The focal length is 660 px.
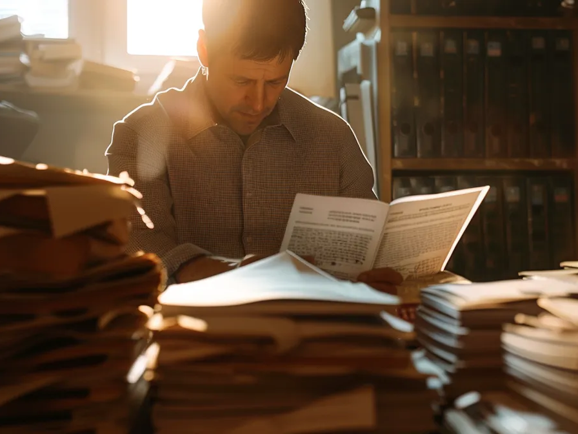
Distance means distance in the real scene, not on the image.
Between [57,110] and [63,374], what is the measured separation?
2.69m

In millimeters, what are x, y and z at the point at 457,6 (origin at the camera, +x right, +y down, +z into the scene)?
(606, -756, 2348)

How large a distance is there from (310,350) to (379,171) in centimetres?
193

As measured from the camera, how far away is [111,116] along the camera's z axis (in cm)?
293

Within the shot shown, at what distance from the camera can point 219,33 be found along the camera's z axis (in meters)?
1.44

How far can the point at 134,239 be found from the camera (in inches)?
57.5

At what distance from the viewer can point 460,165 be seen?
7.61 ft

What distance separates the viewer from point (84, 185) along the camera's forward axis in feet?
1.58

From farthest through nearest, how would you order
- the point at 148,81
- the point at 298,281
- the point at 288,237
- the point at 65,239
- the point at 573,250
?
1. the point at 148,81
2. the point at 573,250
3. the point at 288,237
4. the point at 298,281
5. the point at 65,239

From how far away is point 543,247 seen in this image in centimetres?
233

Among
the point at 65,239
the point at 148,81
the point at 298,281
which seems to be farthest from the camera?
the point at 148,81

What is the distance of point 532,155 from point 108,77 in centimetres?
167

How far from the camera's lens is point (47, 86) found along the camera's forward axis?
267 cm

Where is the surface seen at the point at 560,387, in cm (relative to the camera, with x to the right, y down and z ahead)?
(18, 12, 44)

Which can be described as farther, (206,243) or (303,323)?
(206,243)

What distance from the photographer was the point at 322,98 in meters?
2.81

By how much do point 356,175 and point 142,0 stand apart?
1964 millimetres

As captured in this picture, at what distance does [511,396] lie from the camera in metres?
0.52

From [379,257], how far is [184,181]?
67cm

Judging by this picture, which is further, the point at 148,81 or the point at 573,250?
the point at 148,81

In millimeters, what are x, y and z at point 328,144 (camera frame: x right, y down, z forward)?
(107, -191, 1760)

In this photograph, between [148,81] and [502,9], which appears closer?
[502,9]

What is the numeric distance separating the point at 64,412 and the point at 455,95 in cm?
208
